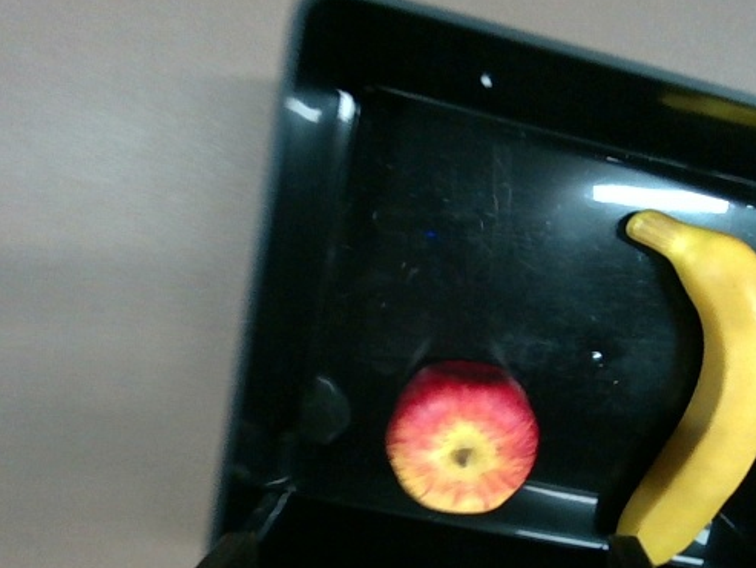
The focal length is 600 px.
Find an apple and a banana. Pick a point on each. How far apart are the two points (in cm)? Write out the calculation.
Apple: at (462, 432), depth ≈ 26.2 cm
Banana: at (712, 450), depth ≈ 29.5 cm
Offset in the image plane ≈ 12.5 cm
Depth offset = 29.5 − 26.2 = 3.3 cm
Total distance = √(offset in the image plane² + depth offset²) = √(12.5² + 3.3²) = 12.9 cm
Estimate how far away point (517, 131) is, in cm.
29.7
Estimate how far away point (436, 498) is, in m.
0.27
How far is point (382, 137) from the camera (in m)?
0.29
